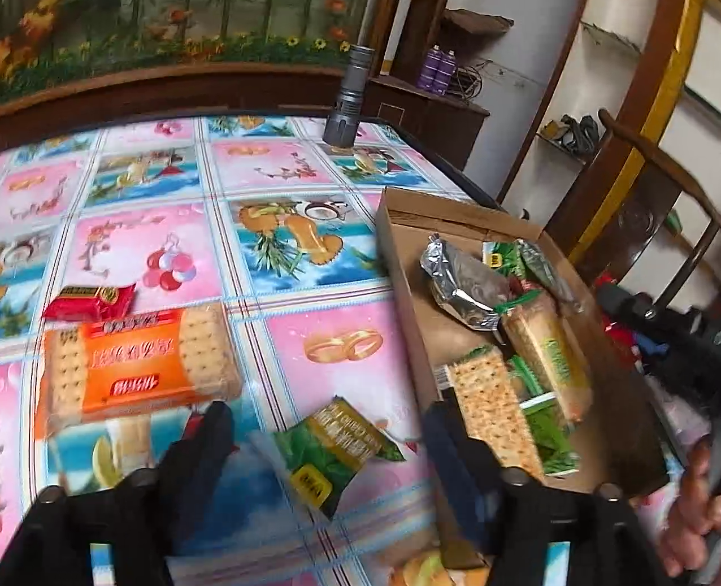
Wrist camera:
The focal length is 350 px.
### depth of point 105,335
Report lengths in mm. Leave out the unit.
148

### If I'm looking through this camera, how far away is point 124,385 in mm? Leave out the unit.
135

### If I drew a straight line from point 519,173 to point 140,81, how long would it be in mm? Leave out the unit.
1370

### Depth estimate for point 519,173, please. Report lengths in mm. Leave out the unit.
1201

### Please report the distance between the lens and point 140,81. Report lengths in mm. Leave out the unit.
772

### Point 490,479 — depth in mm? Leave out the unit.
70

